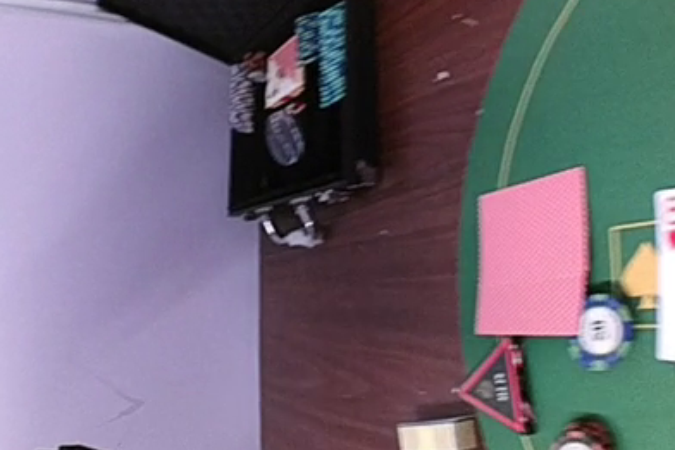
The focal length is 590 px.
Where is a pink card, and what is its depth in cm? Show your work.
Pixel: (532, 278)
Endpoints: (532, 181), (532, 335)
Size in pixels = 335 - 181 = 154 px
True size ≈ 9.5 cm
Distance = focal length × true size / size in pixels = 590 × 9.5 / 154 = 36.4 cm
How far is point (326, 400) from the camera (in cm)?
56.5
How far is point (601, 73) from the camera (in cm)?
30.9
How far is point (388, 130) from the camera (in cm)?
50.5
